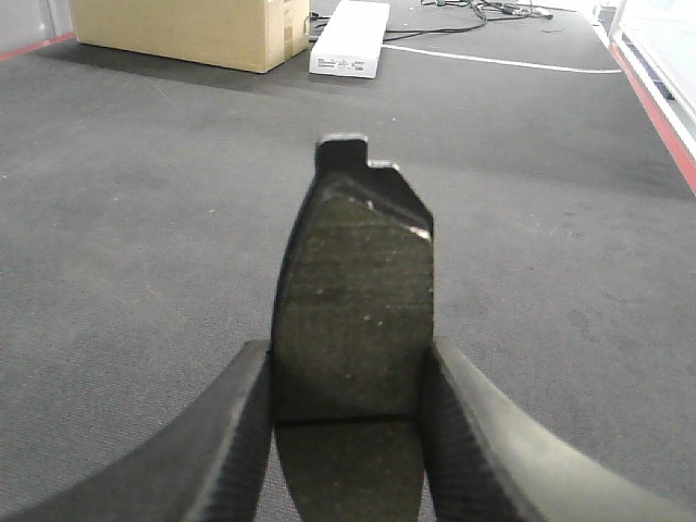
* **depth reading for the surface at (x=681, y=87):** 102.7 cm
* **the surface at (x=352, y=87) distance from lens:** 106.9 cm
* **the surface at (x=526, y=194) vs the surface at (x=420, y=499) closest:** the surface at (x=420, y=499)
